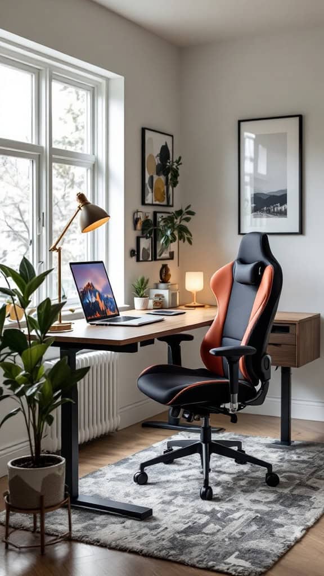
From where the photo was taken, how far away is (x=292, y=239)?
501cm

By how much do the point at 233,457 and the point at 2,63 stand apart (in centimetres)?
241

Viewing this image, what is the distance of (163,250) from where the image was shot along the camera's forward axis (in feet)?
17.2

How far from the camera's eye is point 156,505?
327 cm

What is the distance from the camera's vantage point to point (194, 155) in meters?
5.39

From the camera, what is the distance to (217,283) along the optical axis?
12.8ft

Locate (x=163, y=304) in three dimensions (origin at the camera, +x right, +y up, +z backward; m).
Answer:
(0.01, -0.11, -4.91)

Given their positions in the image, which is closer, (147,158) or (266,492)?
(266,492)

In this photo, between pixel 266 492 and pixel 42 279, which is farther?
pixel 266 492

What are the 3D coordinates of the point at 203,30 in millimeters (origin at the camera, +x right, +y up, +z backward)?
(290, 1783, -4953)

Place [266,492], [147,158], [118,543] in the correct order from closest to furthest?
[118,543] < [266,492] < [147,158]

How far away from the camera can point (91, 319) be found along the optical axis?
12.5 feet

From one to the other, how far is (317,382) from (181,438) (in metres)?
1.13

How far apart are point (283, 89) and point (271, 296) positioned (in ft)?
7.02

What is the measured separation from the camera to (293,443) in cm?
432

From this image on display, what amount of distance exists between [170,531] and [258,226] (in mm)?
2687

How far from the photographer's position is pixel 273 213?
5.06 meters

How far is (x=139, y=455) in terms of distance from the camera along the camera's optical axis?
4.05 metres

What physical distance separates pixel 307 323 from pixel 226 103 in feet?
5.79

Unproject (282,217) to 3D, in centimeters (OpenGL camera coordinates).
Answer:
(85, 49, -503)

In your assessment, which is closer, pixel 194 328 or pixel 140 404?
pixel 194 328

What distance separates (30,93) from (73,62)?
1.18 feet

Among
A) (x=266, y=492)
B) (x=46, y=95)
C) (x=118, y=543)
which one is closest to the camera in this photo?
(x=118, y=543)
